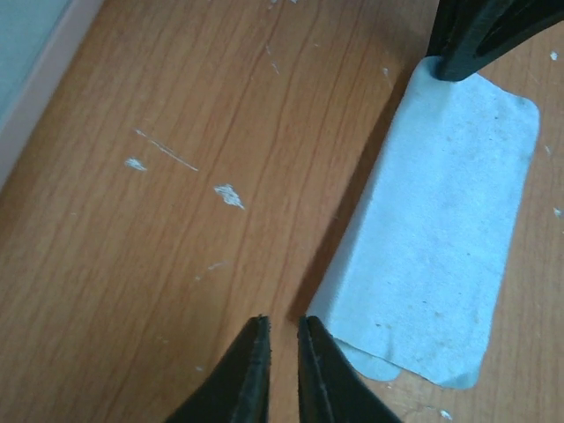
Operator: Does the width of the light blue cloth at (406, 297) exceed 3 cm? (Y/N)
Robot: Y
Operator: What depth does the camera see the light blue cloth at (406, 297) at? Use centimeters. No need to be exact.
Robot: 14 cm
